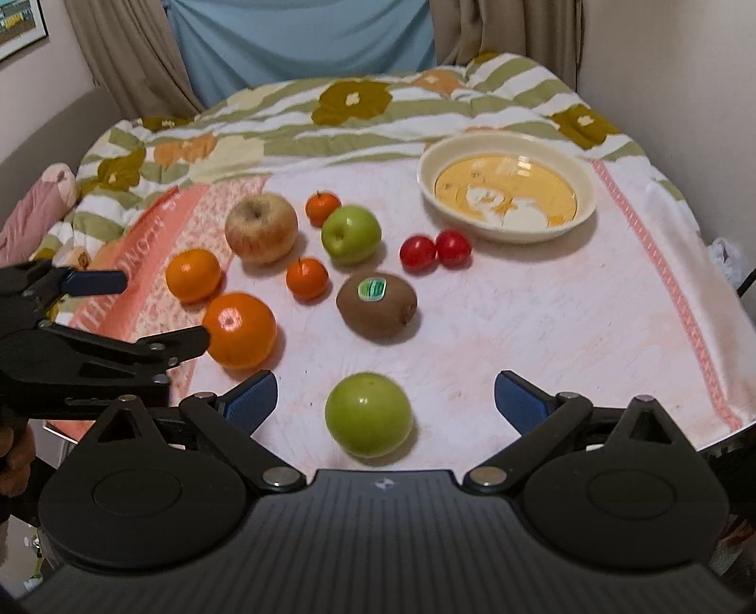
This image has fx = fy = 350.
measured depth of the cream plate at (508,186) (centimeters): 37.3
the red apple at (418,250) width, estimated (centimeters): 3.2
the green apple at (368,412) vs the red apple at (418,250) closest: green apple
